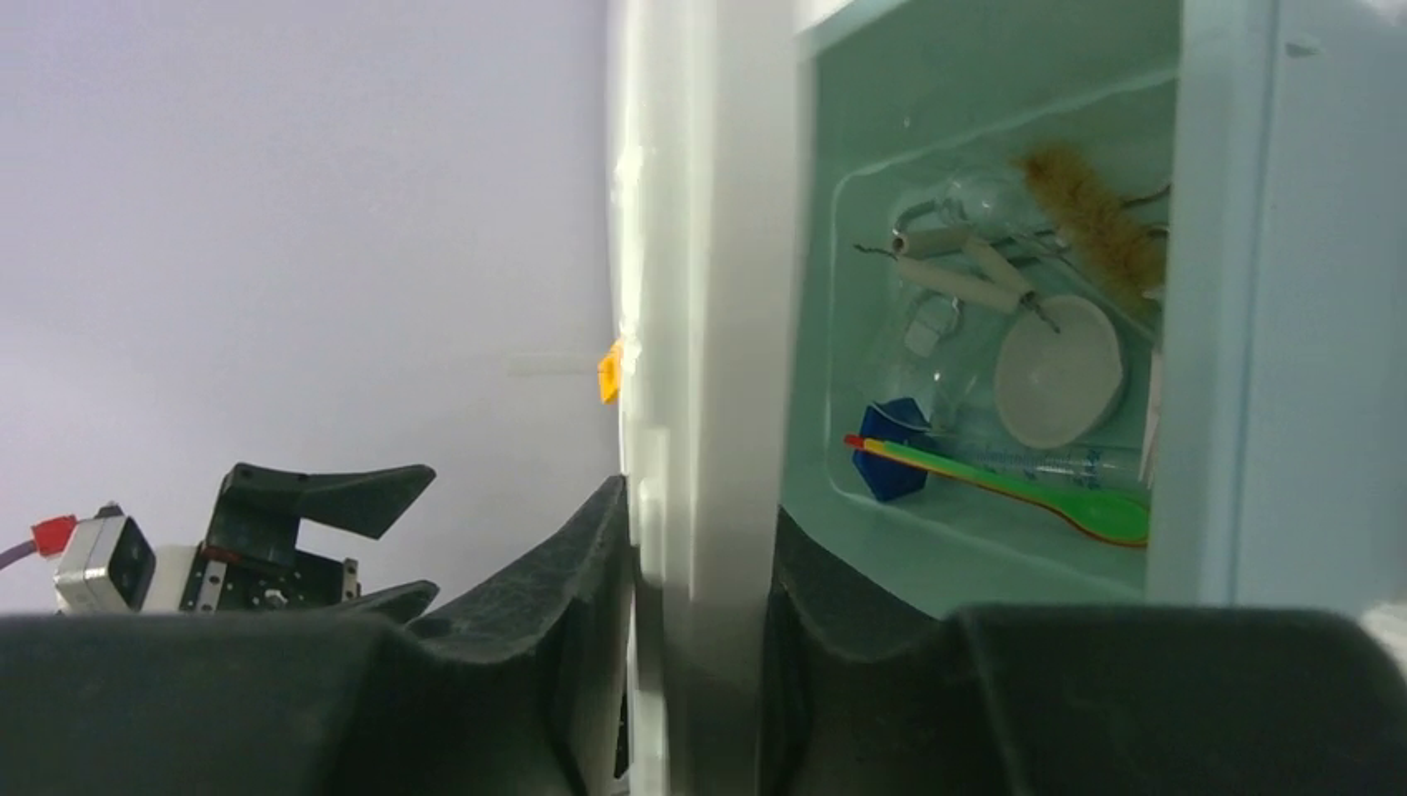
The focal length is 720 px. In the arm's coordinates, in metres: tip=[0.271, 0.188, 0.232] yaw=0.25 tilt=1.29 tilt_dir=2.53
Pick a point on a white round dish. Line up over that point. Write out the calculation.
White round dish: pixel (1057, 380)
Where the gripper would land: (1297, 436)
Gap right in the image ~ -0.095 m
Gap up in the image ~ 0.016 m
Image right, in the arm's axes = (cos(yaw), sin(yaw)) = (cos(0.25), sin(0.25)) = (0.969, 0.247)
Image up, in the arm's axes = (-sin(yaw), cos(yaw)) = (-0.247, 0.969)
Move = gap right * image right + gap up * image up = -0.095 * (0.969, 0.247) + 0.016 * (-0.247, 0.969) = (-0.096, -0.008) m
New position = tip + move = (0.271, 0.188) + (-0.096, -0.008) = (0.175, 0.180) m
Distance to move = sqrt((-0.096)**2 + (-0.008)**2) = 0.096 m
Lined up before moving (within 0.02 m)? 0.096 >= 0.02, so no
